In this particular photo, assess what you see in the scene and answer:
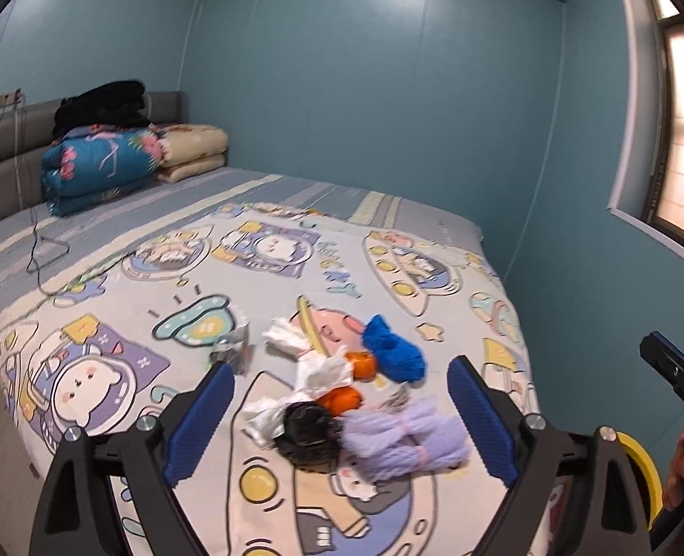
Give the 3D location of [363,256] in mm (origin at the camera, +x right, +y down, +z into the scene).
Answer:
(55, -57, 763)

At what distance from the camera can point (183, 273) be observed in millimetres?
584

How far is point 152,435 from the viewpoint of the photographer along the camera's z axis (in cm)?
6.1

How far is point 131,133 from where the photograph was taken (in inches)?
41.25

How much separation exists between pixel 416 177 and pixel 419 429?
157.1cm

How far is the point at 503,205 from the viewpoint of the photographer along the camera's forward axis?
1.50 metres

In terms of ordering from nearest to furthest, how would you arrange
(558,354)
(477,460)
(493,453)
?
(493,453), (477,460), (558,354)

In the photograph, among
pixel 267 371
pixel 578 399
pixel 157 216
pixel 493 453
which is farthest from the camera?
pixel 157 216

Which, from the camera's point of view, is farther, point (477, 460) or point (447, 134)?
point (447, 134)

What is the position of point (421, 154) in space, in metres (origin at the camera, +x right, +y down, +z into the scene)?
(0.465, -0.719, 1.550)

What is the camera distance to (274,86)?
1603 millimetres

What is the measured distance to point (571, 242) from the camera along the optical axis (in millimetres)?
924

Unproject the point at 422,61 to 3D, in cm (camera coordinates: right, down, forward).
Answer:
(46.3, -125.4, 129.0)

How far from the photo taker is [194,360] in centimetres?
39.3

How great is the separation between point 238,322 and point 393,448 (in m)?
0.34

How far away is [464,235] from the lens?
4.100ft

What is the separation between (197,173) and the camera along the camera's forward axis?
5.261 feet

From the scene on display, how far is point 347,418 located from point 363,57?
72.30 inches

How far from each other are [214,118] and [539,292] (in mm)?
2396

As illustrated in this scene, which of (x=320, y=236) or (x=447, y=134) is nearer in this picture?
(x=320, y=236)

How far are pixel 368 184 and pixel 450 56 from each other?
0.98 metres

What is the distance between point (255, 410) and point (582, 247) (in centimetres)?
119.1

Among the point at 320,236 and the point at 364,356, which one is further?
the point at 320,236
